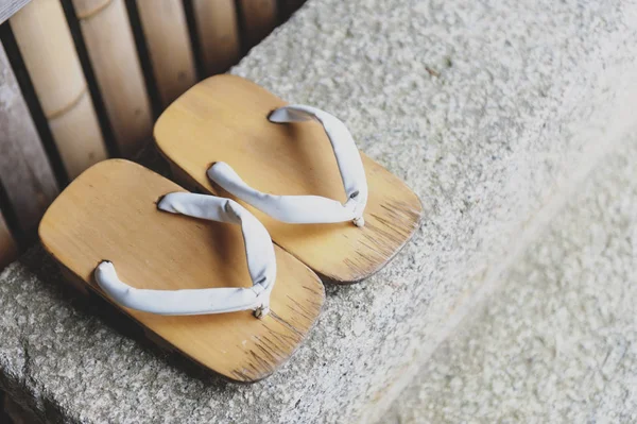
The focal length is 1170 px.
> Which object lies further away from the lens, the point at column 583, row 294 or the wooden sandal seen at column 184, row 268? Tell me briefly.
Farther: the point at column 583, row 294
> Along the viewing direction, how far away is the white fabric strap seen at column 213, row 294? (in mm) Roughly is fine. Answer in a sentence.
The camera is 892mm from the white fabric strap seen at column 213, row 294.
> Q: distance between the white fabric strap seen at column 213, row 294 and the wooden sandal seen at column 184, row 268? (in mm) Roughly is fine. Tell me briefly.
Around 63mm.
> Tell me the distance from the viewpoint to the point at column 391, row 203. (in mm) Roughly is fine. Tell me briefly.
Roughly 995mm from the viewpoint.
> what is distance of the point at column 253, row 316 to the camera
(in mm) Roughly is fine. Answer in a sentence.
It's roughly 919mm from the lens.
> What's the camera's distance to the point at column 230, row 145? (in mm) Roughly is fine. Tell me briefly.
1018mm.
